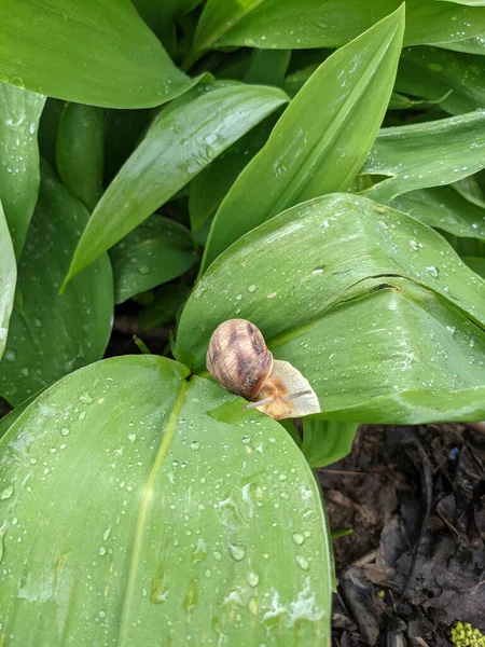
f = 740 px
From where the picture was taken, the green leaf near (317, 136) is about thirty-three centimetres away.
